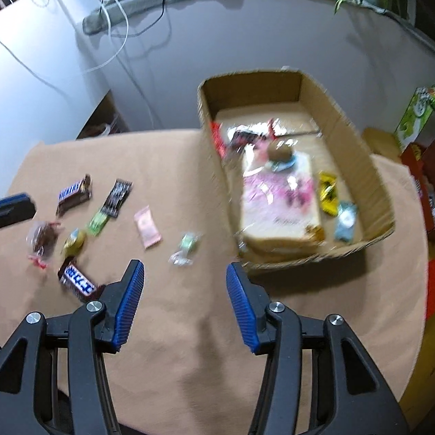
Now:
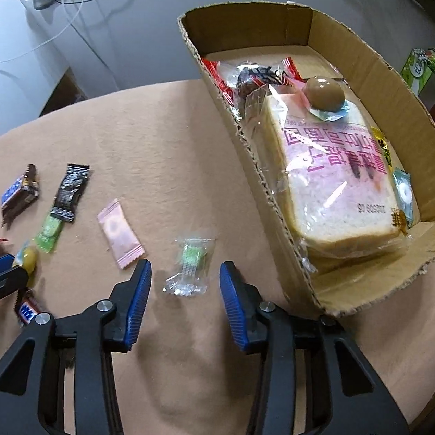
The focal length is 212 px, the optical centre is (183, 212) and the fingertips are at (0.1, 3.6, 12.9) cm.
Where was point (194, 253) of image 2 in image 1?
[188, 241]
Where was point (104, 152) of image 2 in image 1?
[142, 175]
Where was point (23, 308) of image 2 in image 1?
[69, 269]
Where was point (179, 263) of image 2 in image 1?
[179, 246]
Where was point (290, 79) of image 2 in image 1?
[265, 139]
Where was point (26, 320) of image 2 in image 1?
[70, 277]
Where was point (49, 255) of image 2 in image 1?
[95, 236]
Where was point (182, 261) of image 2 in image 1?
[181, 245]
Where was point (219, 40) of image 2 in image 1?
[228, 101]
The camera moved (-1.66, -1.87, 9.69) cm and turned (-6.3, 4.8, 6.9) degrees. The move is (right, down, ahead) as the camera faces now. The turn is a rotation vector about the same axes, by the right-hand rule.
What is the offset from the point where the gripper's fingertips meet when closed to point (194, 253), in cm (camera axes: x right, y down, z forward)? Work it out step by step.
Match in image 1: (188, 241)
Lens distortion: small
Without the rotation = (188, 241) rotated by (6.3, -4.8, -6.9) degrees = (172, 218)
Parallax in y = 218 − 253 = -35 px
Pixels from centre = 218 − 212 = 6 px
Depth = (focal length × move down − pixels from centre × move ahead) / parallax = (212 × (-1.87) − 6 × 9.69) / (-35) = (-396.44 − 58.14) / (-35) = -454.58 / (-35) = 13.0 cm
Right of the camera = (x − centre x) × depth / focal length = (194 − 183) × 13.0 / 212 = 0.7 cm
Down from the camera = (y − centre y) × depth / focal length = (253 − 212) × 13.0 / 212 = 2.5 cm
From the fingertips = (right, down, depth) − fingertips = (0.7, 2.5, 13.0) − (0.1, 3.6, 12.9) = (0.6, -1.1, 0.1) cm
Between the fingers? maybe
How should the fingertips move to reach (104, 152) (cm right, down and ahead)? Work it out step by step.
Match in image 1: (142, 175)
Lens distortion: too large to triangulate
Depth ≈ 17.4 cm
Right of the camera ≈ -7.0 cm
Down from the camera ≈ -5.4 cm
From the fingertips = (right, down, depth) − fingertips = (-7.0, -5.4, 17.4) − (0.1, 3.6, 12.9) = (-7.1, -9.0, 4.5) cm
Between the fingers? no
